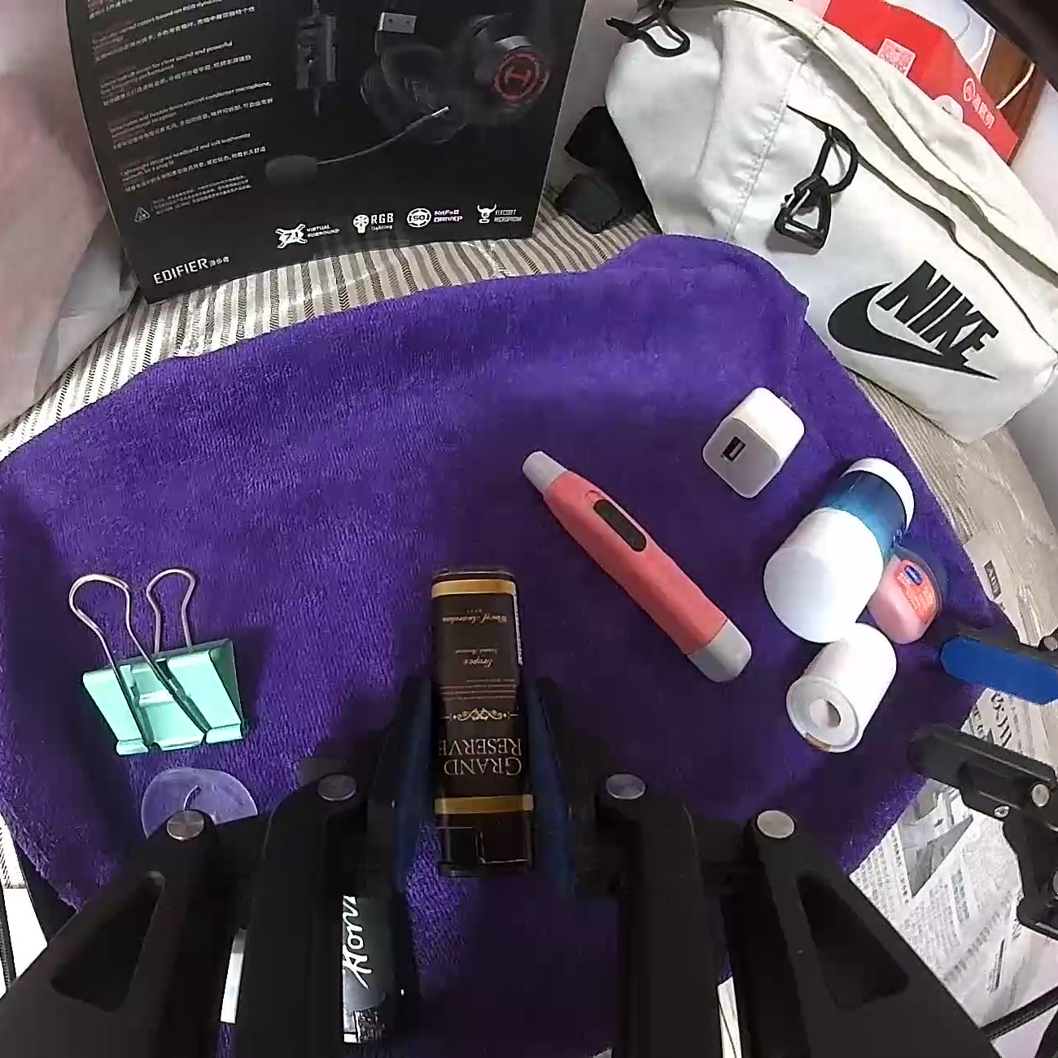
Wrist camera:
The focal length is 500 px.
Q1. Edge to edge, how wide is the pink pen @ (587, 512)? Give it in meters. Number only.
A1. 0.015

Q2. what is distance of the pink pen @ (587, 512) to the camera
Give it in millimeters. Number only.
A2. 138

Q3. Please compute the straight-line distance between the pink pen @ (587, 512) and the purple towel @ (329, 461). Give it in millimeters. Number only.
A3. 82

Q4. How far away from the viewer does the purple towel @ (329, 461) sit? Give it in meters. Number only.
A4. 0.153

